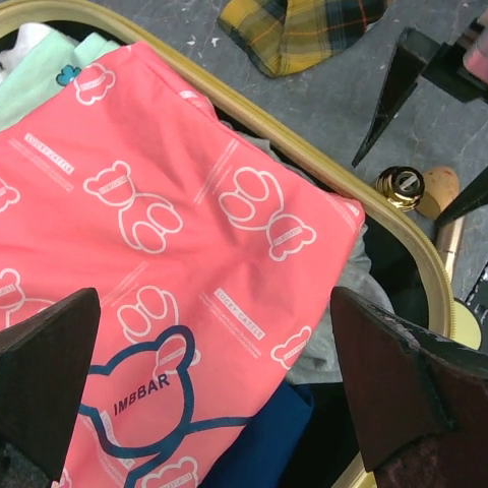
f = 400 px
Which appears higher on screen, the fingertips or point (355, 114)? point (355, 114)
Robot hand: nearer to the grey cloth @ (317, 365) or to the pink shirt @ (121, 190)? pink shirt
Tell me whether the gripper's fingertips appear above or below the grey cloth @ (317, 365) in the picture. above
